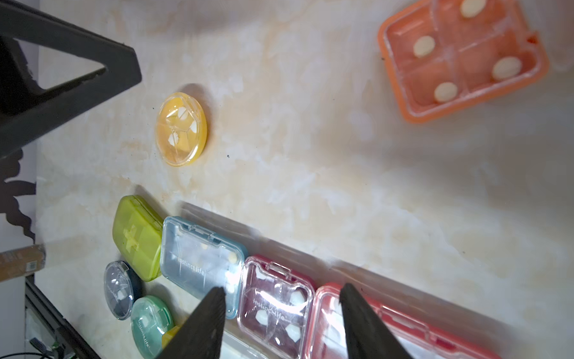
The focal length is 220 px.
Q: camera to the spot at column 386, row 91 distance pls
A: 161 mm
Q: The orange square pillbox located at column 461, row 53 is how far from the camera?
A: 133 mm
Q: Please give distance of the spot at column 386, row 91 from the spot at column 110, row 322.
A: 490 mm
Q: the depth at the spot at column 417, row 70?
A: 143 mm
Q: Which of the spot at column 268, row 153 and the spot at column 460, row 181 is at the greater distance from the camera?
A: the spot at column 268, row 153
